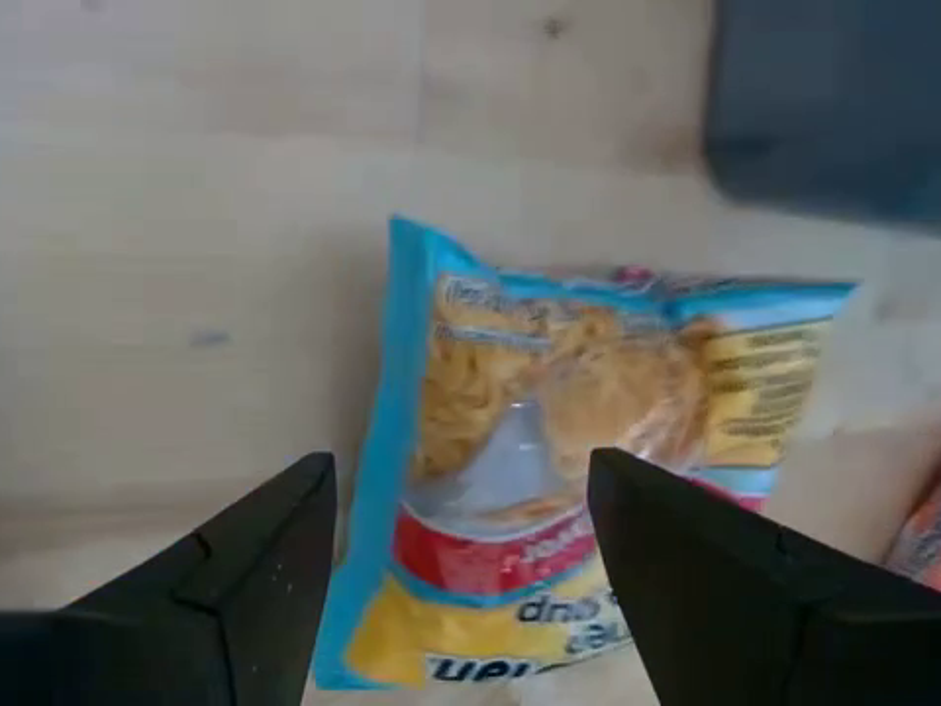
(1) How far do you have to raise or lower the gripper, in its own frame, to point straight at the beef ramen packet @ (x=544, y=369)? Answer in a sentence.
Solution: In the tool frame, the up-or-down offset from the tool line to the beef ramen packet @ (x=544, y=369) is 1.1 cm up.
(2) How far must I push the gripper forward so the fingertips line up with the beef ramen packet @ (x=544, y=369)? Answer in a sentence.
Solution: The along-axis distance from the fingertips to the beef ramen packet @ (x=544, y=369) works out to 1.9 cm.
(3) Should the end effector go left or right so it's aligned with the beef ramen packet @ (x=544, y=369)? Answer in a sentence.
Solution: Horizontally, the beef ramen packet @ (x=544, y=369) is offset from the gripper to the right.
